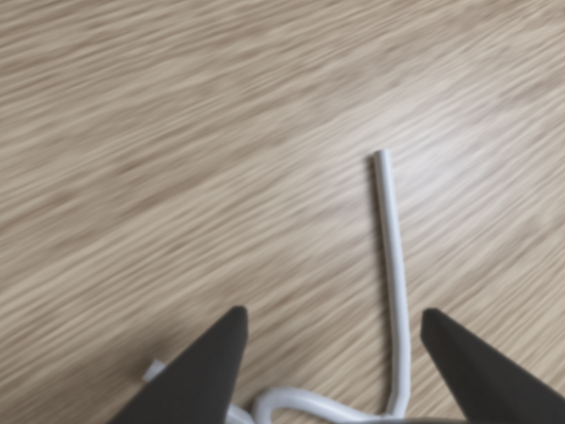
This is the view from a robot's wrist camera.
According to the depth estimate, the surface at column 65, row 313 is 0.117 meters from the camera.
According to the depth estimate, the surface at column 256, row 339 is 0.130 meters from the camera.
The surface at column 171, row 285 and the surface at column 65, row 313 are 0.032 meters apart.
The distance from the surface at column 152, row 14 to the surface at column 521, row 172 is 0.169 meters.
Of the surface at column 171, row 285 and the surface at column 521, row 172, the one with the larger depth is the surface at column 521, row 172.
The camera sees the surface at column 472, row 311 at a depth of 0.152 meters.
